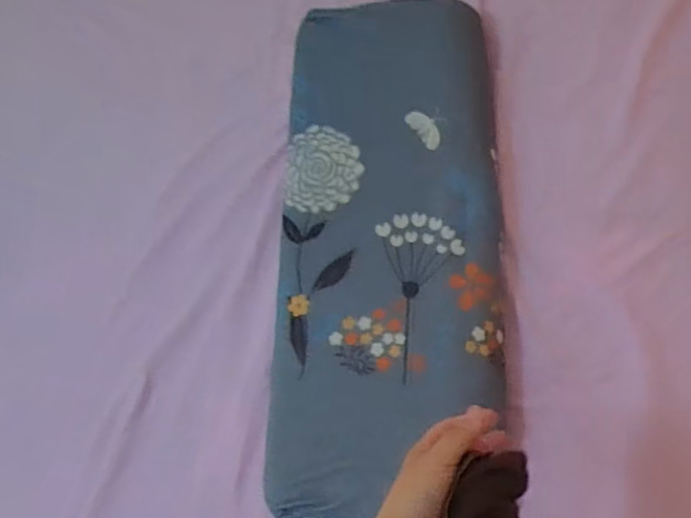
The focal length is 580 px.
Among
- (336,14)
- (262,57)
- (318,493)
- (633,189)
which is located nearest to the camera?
(318,493)

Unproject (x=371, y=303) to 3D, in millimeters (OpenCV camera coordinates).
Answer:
(35, 59, 782)

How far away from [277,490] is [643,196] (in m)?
0.635

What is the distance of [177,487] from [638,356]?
2.149 feet

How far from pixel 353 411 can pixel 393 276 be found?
18.6 cm

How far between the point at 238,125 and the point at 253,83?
8.9 centimetres

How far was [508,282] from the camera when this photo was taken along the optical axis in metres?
0.805

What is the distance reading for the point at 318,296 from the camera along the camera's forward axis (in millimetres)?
800

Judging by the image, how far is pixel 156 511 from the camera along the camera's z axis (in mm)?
840

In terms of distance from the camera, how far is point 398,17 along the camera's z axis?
0.883 m

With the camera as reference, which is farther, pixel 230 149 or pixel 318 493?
pixel 230 149

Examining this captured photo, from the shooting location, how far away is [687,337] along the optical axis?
2.365ft

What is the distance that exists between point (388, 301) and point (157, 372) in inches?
14.40

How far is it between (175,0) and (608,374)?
0.907m

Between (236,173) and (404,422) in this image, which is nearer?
(404,422)

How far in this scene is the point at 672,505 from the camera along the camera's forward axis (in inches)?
26.81

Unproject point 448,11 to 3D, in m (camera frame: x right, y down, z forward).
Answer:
(0.151, -0.363, 0.852)

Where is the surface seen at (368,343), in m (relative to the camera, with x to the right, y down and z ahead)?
(0.031, 0.111, 0.768)

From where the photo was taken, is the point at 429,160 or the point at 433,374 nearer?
the point at 433,374

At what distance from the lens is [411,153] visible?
2.767 ft

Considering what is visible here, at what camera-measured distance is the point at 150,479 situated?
2.779ft

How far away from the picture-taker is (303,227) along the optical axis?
0.838m

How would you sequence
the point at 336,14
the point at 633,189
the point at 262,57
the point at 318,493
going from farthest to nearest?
1. the point at 262,57
2. the point at 336,14
3. the point at 633,189
4. the point at 318,493
